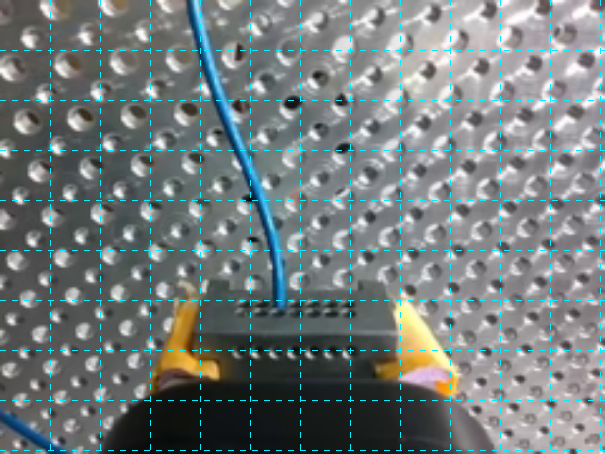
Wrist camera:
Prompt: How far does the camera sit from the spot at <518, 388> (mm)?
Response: 300 millimeters.

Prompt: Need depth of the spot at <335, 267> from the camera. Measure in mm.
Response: 256 millimeters.

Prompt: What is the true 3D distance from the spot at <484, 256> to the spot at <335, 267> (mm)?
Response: 67 millimeters.

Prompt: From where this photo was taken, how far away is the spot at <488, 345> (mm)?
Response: 285 millimeters.

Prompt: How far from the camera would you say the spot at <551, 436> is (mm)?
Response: 318 millimeters.

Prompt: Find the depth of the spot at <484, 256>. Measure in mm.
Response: 259 millimeters.

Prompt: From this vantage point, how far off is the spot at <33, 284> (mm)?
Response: 249 millimeters.

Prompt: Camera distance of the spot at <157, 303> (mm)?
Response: 259 millimeters.

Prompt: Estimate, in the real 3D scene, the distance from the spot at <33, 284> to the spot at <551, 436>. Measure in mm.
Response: 281 millimeters.

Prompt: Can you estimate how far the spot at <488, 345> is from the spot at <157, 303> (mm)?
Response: 163 millimeters.

